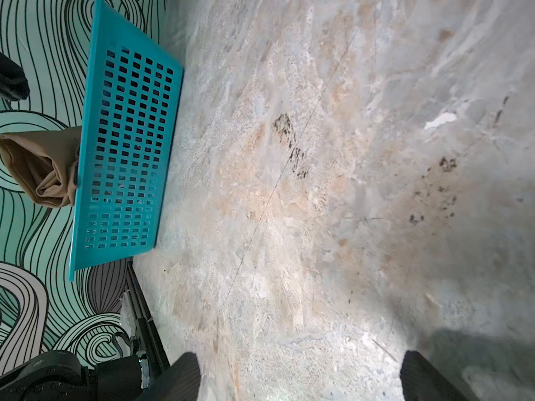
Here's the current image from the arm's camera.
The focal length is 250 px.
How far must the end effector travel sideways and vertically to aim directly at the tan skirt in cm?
32.3 centimeters left, 0.4 centimeters up
